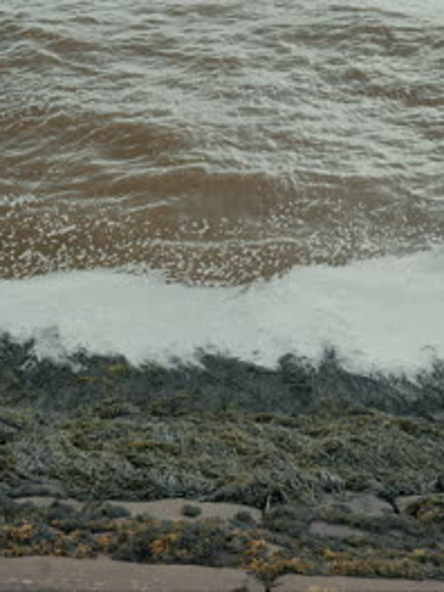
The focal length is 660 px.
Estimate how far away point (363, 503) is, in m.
2.879
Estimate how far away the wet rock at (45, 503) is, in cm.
274.6
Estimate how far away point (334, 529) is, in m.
2.628
